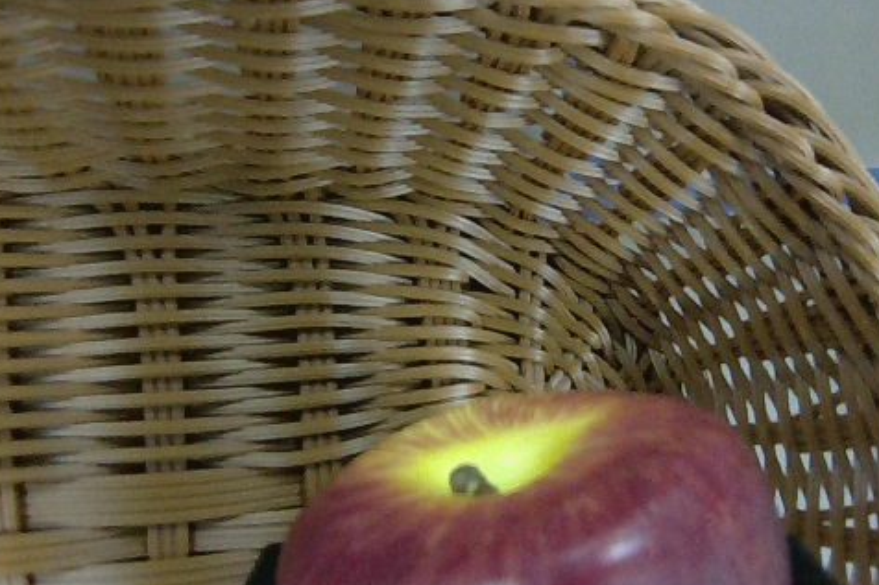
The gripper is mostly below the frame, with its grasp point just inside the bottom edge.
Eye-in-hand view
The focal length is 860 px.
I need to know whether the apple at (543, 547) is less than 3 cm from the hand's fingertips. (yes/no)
no

